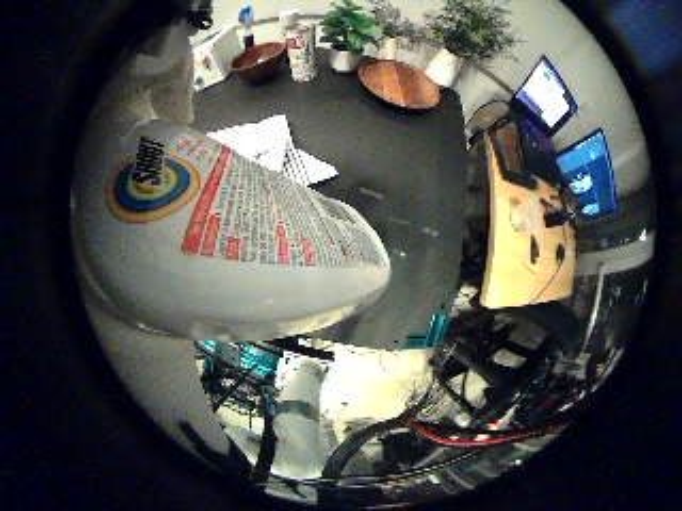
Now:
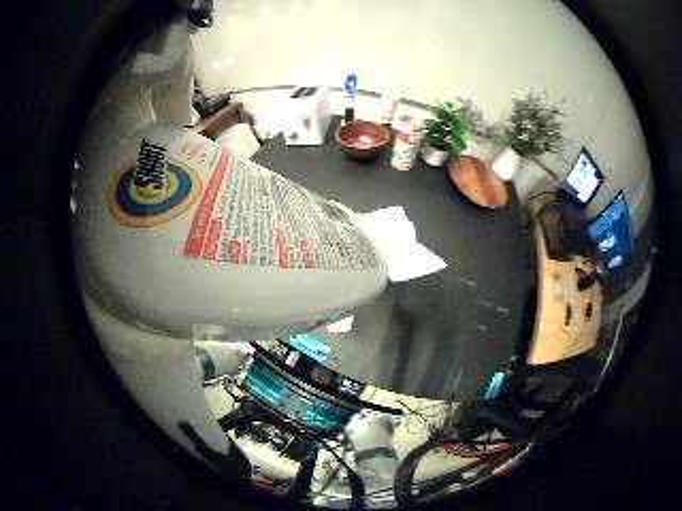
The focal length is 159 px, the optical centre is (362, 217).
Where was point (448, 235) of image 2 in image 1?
[349, 140]
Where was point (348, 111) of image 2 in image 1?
[247, 41]
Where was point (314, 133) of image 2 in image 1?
[216, 71]
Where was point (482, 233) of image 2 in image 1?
[401, 138]
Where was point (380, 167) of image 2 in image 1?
[279, 84]
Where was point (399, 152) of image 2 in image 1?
[293, 61]
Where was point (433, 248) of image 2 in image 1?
[327, 156]
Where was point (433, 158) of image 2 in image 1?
[339, 62]
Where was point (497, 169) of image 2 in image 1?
[430, 73]
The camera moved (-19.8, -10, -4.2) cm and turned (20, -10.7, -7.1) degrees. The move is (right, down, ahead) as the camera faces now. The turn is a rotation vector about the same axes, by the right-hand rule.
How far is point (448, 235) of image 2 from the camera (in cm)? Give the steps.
Same point in image 1: (349, 140)
Lens distortion: too large to triangulate
Depth by eye ~ 43.3 cm
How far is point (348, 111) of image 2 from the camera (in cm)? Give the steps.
Same point in image 1: (247, 41)
Lens distortion: too large to triangulate
Depth by eye ~ 54.3 cm
